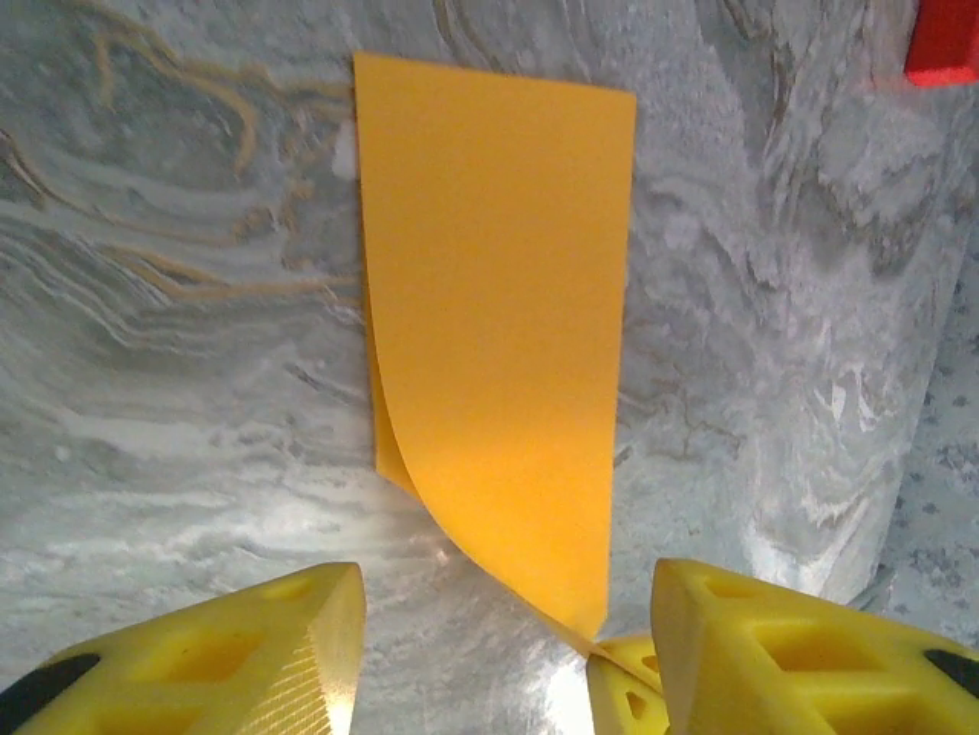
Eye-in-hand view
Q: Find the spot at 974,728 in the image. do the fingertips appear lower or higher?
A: higher
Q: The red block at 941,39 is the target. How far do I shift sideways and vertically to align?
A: 23.6 centimetres right and 9.4 centimetres up
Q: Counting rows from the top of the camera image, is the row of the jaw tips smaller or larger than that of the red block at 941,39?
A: larger
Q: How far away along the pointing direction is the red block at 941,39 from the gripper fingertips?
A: 30.2 centimetres
